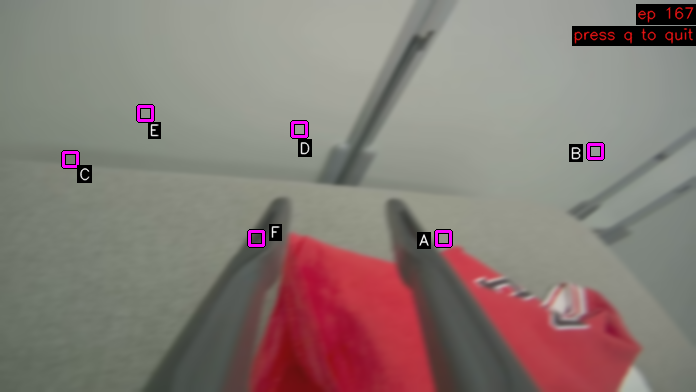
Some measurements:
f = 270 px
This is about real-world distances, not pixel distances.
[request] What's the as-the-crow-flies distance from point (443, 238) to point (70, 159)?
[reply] approx. 25.9 inches
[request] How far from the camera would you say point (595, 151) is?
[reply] approx. 32.4 inches
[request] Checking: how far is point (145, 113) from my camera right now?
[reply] approx. 17.7 inches
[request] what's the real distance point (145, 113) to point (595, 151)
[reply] approx. 46.9 inches
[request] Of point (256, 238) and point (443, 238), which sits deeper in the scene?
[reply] point (443, 238)
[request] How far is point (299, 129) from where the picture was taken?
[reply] approx. 21.4 inches
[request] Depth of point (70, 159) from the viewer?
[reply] approx. 18.8 inches
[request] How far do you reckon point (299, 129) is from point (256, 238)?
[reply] approx. 19.0 inches
